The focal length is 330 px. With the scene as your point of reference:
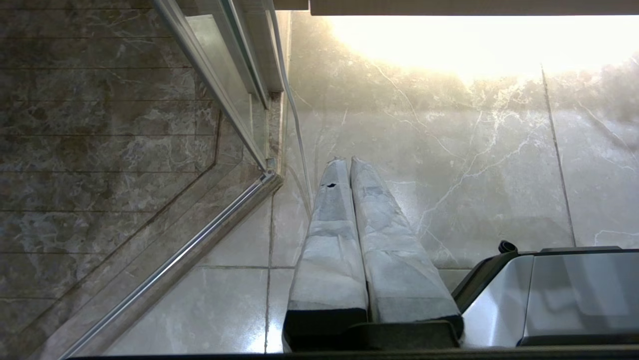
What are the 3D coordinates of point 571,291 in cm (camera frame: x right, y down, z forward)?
(27.9, 11.7, 35.2)

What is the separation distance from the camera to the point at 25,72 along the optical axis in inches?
27.66

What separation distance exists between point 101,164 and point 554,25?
0.976 metres

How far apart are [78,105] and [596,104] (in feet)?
3.535

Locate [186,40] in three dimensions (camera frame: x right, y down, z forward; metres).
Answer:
(-0.100, -0.110, 0.248)

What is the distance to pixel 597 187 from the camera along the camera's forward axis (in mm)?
623

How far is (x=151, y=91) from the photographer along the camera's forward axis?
682 millimetres

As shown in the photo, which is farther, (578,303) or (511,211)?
(511,211)

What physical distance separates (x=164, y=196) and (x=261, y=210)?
0.184 m

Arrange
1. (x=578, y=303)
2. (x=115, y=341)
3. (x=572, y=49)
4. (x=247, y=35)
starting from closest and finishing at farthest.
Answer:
(x=578, y=303), (x=247, y=35), (x=115, y=341), (x=572, y=49)

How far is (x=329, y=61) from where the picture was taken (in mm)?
708

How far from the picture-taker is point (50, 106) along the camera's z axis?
676 millimetres

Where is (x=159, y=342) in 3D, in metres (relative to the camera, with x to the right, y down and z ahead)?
(-0.273, 0.274, 0.562)

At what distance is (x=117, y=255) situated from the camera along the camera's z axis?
0.585 m

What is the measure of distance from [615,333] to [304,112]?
0.571 metres

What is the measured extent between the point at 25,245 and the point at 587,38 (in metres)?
1.220

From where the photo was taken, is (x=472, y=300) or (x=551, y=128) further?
(x=551, y=128)

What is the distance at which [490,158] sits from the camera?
0.643 metres

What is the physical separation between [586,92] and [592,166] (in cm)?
16.4

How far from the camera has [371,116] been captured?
2.207 feet

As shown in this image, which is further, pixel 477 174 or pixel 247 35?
pixel 477 174

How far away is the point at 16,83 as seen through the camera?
0.696 metres

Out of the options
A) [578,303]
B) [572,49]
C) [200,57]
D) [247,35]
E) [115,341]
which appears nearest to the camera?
[200,57]
